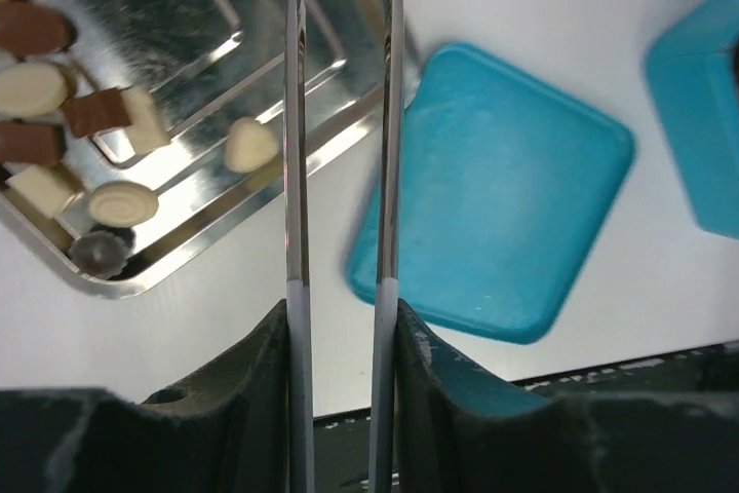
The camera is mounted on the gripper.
width of the chocolate seen at [95, 113] in scene - 0.7 inches
distance camera to the chocolate seen at [95, 113] - 8.8 inches
